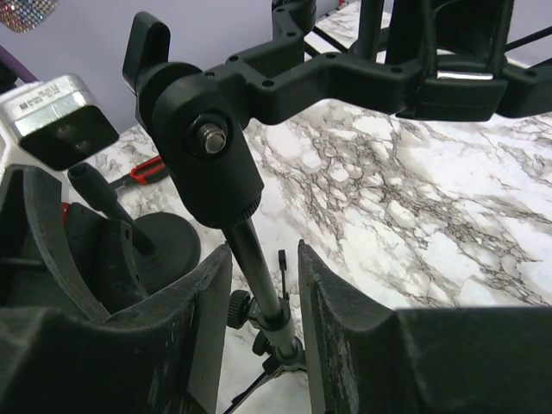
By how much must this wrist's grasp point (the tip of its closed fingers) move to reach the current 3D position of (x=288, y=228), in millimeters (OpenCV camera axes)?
(18, 4, 244)

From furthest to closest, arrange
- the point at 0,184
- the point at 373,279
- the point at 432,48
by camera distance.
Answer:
the point at 373,279
the point at 0,184
the point at 432,48

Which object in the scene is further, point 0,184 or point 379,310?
point 0,184

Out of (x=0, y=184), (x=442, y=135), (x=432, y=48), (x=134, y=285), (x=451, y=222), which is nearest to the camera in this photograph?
(x=432, y=48)

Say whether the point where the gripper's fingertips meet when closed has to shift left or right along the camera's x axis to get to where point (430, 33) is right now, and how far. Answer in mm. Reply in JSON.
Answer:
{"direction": "right", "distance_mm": 40}

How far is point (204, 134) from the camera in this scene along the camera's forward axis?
2.61 inches

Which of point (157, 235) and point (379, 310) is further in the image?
point (157, 235)

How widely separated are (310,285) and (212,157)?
0.050 metres

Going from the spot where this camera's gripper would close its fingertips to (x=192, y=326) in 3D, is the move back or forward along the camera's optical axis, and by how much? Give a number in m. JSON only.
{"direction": "back", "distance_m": 0.065}

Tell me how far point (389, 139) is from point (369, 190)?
9.1cm

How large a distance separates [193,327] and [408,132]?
0.442m

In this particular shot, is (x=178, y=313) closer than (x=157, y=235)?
Yes

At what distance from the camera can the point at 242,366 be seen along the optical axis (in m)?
0.315

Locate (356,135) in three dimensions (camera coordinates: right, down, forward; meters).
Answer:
(0.107, -0.100, 0.463)

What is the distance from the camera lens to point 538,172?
0.397 m

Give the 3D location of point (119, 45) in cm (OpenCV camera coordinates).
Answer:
(-23.2, -23.9, 48.9)

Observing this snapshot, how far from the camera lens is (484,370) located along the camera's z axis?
0.030 m

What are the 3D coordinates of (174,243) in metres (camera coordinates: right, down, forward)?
(-0.117, 0.039, 0.382)

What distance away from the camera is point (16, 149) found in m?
0.157

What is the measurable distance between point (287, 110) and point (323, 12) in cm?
73.5

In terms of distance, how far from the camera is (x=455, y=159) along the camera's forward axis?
1.381ft

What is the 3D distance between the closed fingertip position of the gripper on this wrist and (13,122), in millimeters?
134

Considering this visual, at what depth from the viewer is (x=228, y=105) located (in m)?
0.068

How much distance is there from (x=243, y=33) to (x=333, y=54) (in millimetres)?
608

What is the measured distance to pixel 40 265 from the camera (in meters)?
0.128

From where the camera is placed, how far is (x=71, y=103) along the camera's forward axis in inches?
6.58

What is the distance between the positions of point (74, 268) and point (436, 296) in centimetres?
31.4
